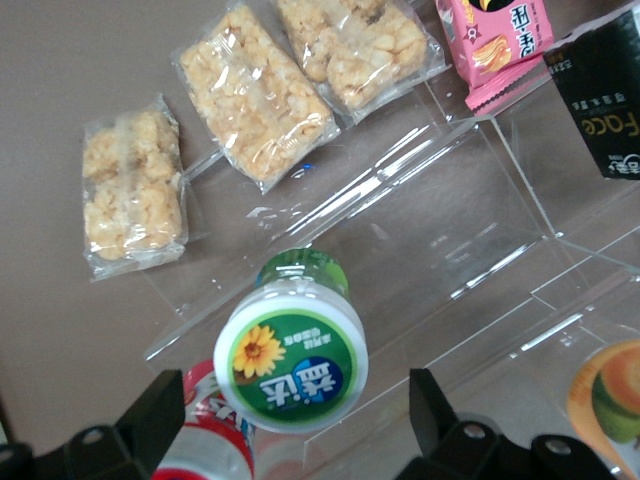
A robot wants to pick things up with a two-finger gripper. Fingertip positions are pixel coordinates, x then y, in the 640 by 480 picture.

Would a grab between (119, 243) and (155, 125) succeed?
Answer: No

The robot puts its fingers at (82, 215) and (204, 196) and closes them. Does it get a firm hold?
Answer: Yes

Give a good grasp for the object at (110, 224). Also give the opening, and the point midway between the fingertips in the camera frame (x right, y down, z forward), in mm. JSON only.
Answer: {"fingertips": [[78, 199], [197, 173]], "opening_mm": 88, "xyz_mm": [-130, -38, 267]}

